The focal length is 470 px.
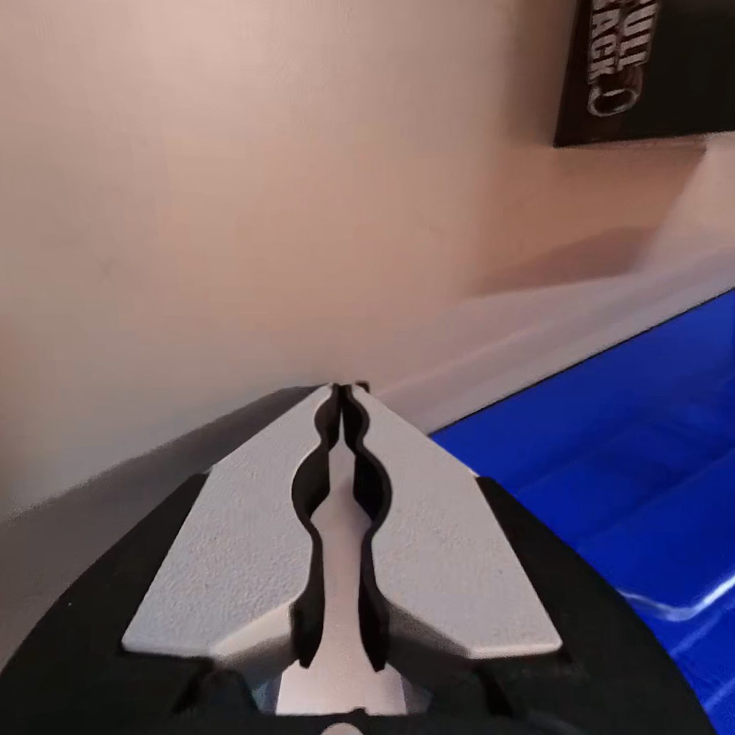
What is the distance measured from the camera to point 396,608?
0.214 feet

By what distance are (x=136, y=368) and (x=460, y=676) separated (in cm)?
10.6

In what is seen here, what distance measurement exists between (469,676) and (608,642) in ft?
0.070

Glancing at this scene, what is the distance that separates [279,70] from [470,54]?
0.058 metres

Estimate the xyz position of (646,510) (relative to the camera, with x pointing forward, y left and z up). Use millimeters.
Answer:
(119, -71, -37)

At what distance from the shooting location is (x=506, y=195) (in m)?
0.167

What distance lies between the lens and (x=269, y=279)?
0.134 m

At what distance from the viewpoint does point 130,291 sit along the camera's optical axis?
0.116 meters

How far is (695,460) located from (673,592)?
55 mm

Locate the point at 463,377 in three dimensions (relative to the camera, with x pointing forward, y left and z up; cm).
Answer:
(18.4, -3.7, -0.5)

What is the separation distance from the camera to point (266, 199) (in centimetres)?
12.7

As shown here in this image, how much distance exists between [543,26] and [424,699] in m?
0.179

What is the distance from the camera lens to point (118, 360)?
0.388 ft

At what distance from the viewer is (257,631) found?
0.061m

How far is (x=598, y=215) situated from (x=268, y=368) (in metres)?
0.141

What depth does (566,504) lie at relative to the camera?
4.99 inches

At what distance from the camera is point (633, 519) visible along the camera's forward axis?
0.381 ft

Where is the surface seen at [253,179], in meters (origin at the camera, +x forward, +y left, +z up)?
(0.124, 0.030, 0.046)
